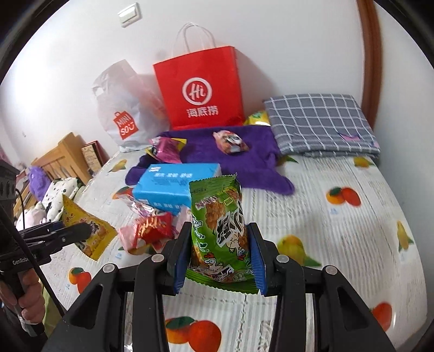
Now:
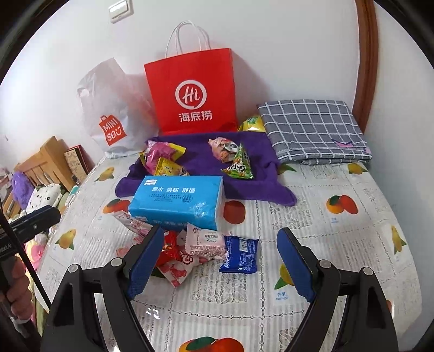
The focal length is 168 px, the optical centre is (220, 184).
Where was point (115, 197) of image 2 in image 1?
[125, 185]
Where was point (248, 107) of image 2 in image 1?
[255, 102]
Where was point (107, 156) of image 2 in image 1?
[121, 150]
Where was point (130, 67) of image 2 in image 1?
[141, 67]
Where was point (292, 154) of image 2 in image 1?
[294, 145]
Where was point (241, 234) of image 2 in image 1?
hidden
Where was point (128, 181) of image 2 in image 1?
[136, 170]
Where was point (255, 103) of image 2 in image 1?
[261, 98]
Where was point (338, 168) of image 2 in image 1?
[343, 161]
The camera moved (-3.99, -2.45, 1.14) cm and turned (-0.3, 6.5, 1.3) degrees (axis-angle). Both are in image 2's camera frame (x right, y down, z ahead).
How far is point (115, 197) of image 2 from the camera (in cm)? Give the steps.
In image 1: (125, 185)
Lens distortion: too large to triangulate
Estimated depth ≈ 35.0 cm
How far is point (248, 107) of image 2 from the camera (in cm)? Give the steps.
In image 1: (255, 102)
Lens distortion: too large to triangulate
Estimated depth ≈ 50.2 cm
